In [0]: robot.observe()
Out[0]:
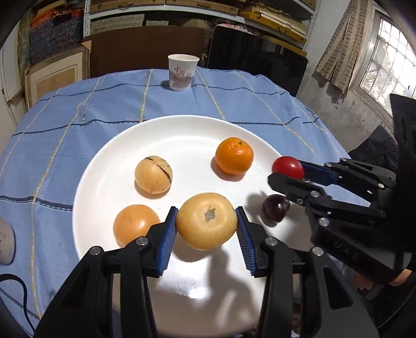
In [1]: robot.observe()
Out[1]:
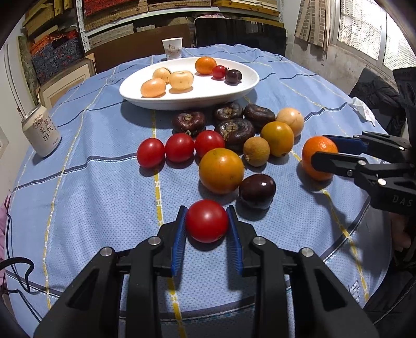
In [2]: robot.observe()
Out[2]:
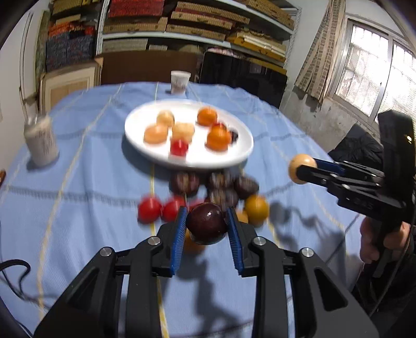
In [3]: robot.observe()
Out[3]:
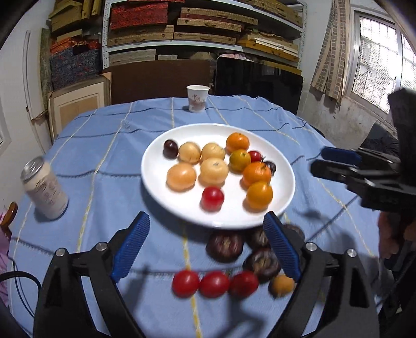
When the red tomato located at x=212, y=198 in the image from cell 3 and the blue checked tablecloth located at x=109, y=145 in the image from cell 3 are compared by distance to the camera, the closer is the red tomato.
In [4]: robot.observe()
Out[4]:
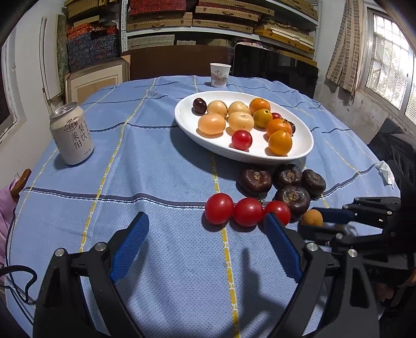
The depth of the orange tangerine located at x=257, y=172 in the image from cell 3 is 0.232 metres.
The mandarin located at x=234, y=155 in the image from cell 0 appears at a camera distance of 0.180 metres.
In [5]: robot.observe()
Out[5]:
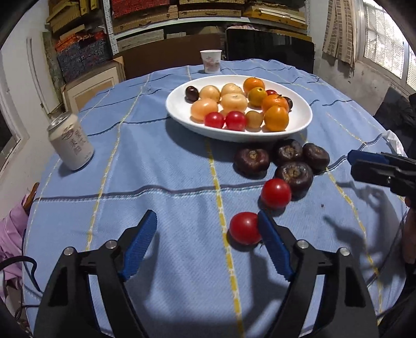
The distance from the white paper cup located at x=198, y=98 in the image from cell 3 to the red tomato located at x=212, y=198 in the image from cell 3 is 0.376 metres.
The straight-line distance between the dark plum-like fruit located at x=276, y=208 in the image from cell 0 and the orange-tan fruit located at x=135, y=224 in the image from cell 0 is 0.139 metres.
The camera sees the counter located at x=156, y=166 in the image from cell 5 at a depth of 0.199 metres.
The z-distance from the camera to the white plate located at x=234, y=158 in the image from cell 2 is 0.247 metres.
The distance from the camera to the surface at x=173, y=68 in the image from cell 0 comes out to 0.304 metres.
